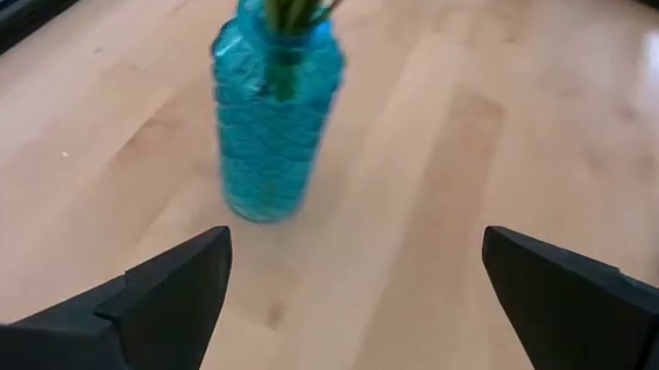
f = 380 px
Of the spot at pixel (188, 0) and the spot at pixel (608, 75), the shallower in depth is the spot at pixel (188, 0).
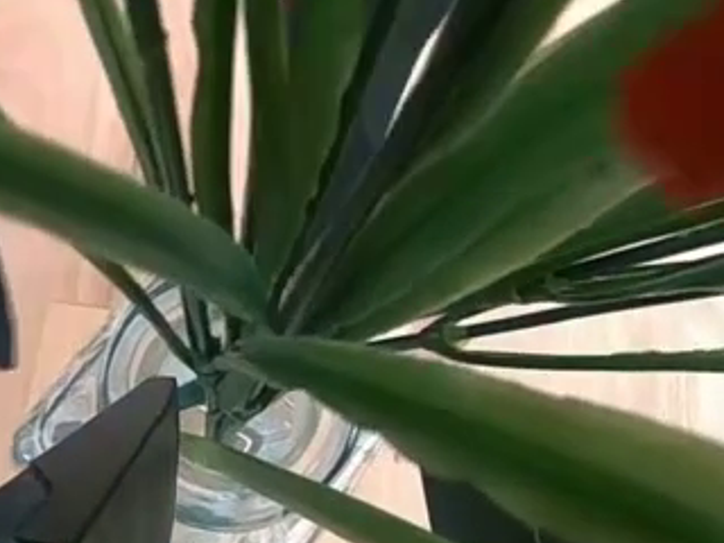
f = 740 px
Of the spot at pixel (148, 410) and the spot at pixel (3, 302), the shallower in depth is the spot at pixel (148, 410).
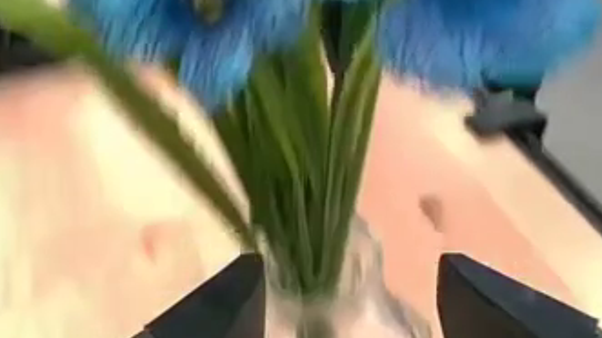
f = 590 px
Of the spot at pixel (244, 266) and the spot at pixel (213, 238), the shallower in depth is the spot at pixel (244, 266).
